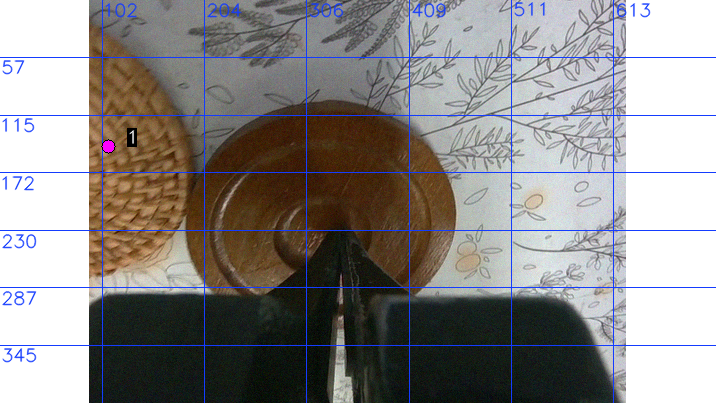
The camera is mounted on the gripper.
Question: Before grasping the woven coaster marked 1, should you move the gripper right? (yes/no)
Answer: No

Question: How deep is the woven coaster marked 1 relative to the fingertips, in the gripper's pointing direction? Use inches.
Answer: Approximately 0.3 inches

